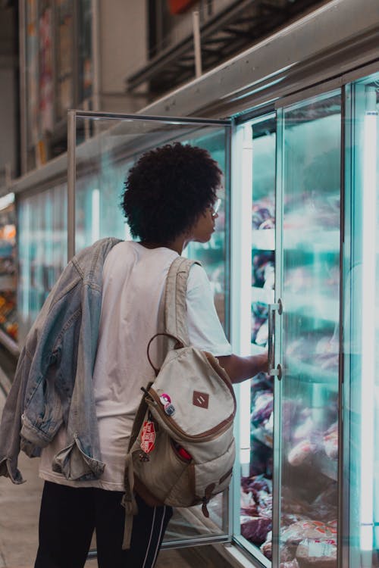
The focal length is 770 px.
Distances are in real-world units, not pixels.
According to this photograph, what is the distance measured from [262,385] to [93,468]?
215 cm

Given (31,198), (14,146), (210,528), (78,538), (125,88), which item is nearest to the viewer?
(78,538)

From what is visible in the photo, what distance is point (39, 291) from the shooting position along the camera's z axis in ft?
25.7

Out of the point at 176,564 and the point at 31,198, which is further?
the point at 31,198

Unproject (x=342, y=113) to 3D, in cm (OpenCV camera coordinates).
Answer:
(45, -50, 224)

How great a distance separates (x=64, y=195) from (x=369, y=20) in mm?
4658

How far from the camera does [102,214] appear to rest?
10.9ft

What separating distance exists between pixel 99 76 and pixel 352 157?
319 inches

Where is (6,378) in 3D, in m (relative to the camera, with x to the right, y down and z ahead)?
(-1.99, 1.03, 8.35)

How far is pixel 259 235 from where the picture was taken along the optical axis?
3.31 meters

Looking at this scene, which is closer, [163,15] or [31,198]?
[31,198]

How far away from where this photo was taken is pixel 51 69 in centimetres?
1121

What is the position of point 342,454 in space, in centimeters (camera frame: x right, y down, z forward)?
(45, 51, 227)

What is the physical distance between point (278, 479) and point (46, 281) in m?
5.09

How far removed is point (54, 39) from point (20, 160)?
10.1m

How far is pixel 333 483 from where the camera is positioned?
2.61 m

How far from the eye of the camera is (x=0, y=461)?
7.10 feet

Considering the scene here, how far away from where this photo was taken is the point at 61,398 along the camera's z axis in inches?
80.0

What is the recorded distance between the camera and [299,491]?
2707mm

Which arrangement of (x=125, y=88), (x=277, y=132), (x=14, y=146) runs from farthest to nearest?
1. (x=14, y=146)
2. (x=125, y=88)
3. (x=277, y=132)

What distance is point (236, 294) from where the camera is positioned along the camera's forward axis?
3.16m

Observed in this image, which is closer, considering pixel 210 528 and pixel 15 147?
pixel 210 528

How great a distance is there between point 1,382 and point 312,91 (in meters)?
6.44
